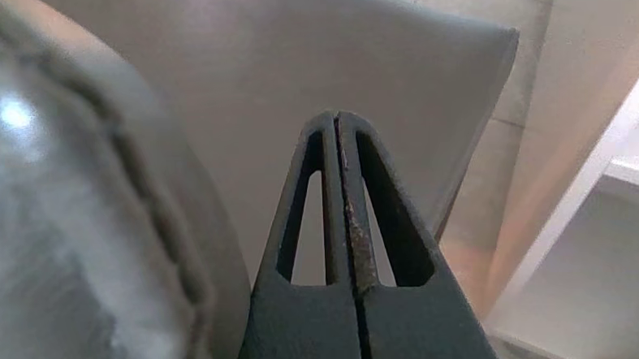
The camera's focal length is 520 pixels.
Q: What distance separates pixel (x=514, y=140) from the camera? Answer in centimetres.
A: 113.7 cm
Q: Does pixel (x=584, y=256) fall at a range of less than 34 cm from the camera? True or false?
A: false
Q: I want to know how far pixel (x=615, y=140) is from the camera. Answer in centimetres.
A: 47.4 cm
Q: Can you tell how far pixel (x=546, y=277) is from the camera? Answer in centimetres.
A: 78.0 cm
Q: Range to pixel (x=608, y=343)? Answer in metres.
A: 0.725 m
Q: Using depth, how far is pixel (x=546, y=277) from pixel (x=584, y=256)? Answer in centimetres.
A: 8.2 cm
